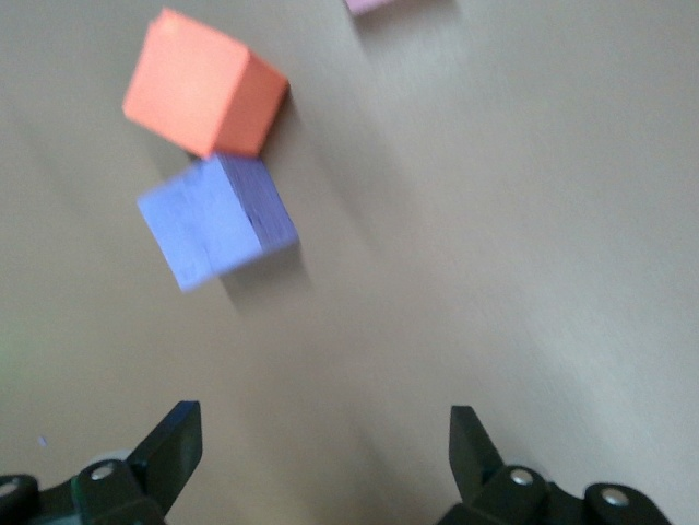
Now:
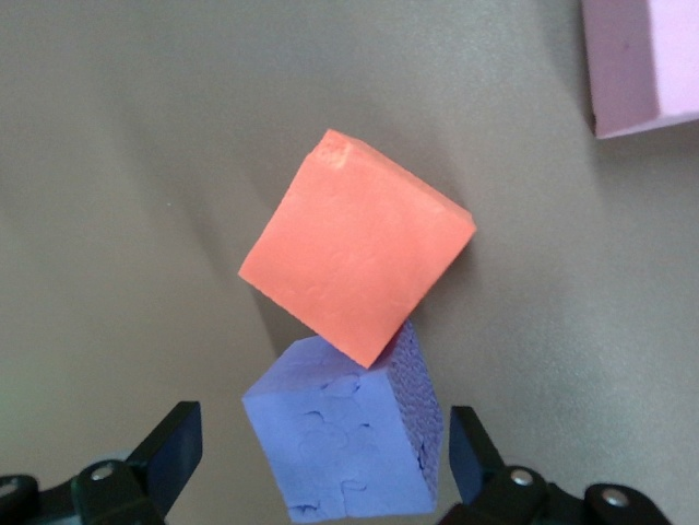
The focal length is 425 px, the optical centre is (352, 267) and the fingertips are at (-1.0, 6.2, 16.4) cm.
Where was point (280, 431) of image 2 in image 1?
[162, 217]
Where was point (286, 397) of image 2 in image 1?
[163, 192]
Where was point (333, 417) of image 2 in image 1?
[192, 197]
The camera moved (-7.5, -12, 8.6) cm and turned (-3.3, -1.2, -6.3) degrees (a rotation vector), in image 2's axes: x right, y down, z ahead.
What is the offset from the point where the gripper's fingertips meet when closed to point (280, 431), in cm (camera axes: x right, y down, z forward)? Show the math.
Same point in image 1: (162, 217)
Lens distortion: small
Corrected for the turn = (162, 217) rotated by (3.3, 1.2, 6.3) degrees = (179, 172)
Parallax in y = 172 − 431 = -259 px
Pixels from centre = 172 − 267 = -95 px
Depth = (focal length × move down − pixels from centre × move ahead) / parallax = (425 × (-12) − (-95) × 8.6) / (-259) = (-5100 − (-817)) / (-259) = -4283 / (-259) = 16.5 cm
Right of the camera = (x − centre x) × depth / focal length = (280 − 352) × 16.5 / 425 = -2.8 cm
Down from the camera = (y − centre y) × depth / focal length = (431 − 267) × 16.5 / 425 = 6.4 cm
From the fingertips = (right, down, depth) − fingertips = (-2.8, 6.4, 16.5) − (-1.0, 6.2, 16.4) = (-1.8, 0.2, 0.1) cm
Between the fingers? yes
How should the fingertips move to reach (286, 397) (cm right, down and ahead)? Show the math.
Same point in image 1: (163, 192)
Lens distortion: small
Corrected for the turn = (163, 192) rotated by (3.3, 1.2, 6.3) degrees = (182, 147)
Parallax in y = 147 − 397 = -250 px
Pixels from centre = 147 − 267 = -120 px
Depth = (focal length × move down − pixels from centre × move ahead) / parallax = (425 × (-12) − (-120) × 8.6) / (-250) = (-5100 − (-1032)) / (-250) = -4068 / (-250) = 16.3 cm
Right of the camera = (x − centre x) × depth / focal length = (286 − 352) × 16.3 / 425 = -2.5 cm
Down from the camera = (y − centre y) × depth / focal length = (397 − 267) × 16.3 / 425 = 5.0 cm
From the fingertips = (right, down, depth) − fingertips = (-2.5, 5.0, 16.3) − (-1.0, 6.2, 16.4) = (-1.5, -1.2, -0.1) cm
Between the fingers? maybe
